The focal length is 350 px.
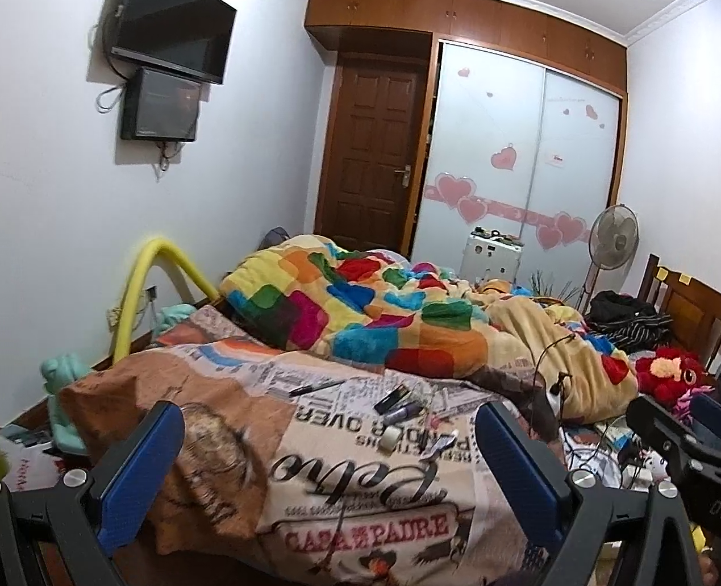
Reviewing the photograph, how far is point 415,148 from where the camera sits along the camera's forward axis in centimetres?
287.8

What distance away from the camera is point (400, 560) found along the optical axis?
1.354 feet

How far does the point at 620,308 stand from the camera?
1312 mm

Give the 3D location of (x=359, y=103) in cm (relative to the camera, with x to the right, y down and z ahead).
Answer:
(2.6, -172.3, 285.0)

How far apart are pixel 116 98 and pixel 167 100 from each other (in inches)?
8.89

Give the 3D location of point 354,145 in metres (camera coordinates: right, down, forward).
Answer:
(-0.032, -1.344, 2.993)

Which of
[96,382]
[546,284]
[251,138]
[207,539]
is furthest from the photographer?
[546,284]

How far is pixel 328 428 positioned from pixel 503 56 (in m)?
2.625

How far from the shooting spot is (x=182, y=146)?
136.4 cm

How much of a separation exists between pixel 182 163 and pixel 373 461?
151.1 cm

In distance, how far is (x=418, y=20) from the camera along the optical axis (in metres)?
1.951

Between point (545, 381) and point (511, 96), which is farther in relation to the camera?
point (511, 96)

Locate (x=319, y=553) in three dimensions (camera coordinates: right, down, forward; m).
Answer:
(-0.052, 0.389, 0.414)

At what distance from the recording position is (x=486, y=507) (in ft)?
1.470

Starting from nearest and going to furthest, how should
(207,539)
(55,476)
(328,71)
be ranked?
(207,539) → (55,476) → (328,71)

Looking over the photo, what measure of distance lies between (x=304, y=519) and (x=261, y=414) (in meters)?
0.208

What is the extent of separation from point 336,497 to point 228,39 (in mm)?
1841

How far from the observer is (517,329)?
0.979m

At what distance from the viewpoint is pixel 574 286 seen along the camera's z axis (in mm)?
2355

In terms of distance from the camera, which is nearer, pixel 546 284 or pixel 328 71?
pixel 546 284

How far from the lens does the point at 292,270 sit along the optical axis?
1.082 m

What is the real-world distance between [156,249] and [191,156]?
1.644 ft

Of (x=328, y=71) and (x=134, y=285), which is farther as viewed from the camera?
(x=328, y=71)
